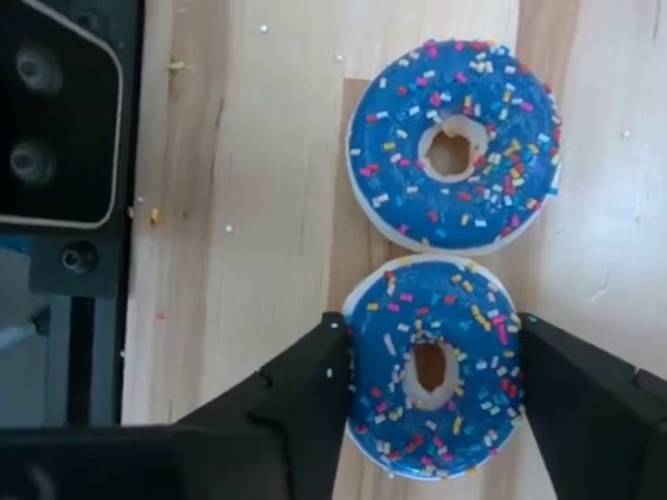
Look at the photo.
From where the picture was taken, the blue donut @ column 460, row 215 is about 10 centimeters away.
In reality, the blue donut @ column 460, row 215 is 5 centimeters wide.
